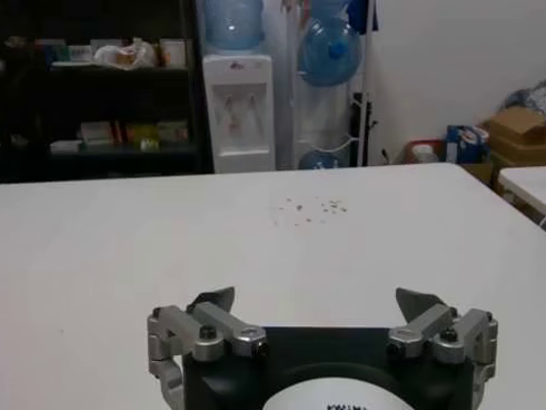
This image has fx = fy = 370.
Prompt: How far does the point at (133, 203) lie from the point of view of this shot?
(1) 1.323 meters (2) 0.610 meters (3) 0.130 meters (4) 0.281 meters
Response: (2)

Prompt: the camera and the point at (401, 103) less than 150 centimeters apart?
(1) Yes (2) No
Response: (2)

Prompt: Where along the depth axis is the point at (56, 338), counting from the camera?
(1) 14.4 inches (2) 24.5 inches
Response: (1)

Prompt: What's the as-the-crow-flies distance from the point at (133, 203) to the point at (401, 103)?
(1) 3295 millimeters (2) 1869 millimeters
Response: (2)

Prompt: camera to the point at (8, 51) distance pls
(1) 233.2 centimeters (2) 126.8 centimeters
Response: (2)

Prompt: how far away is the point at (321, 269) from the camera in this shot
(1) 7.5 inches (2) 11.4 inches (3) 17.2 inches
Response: (3)

